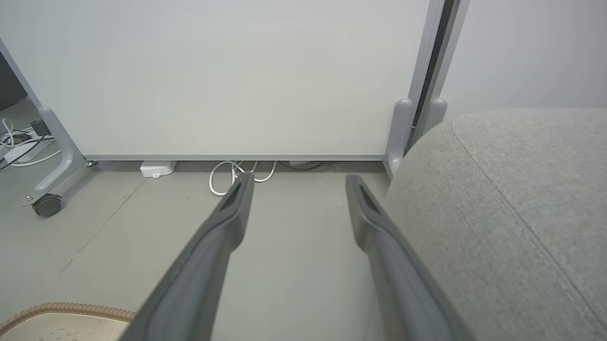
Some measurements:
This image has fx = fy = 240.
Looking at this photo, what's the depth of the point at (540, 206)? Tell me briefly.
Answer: About 15 cm from the camera.
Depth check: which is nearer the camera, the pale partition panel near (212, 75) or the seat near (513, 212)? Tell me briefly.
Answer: It's the seat.
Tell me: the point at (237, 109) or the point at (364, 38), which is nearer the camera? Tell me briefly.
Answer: Pretty sure it's the point at (364, 38).
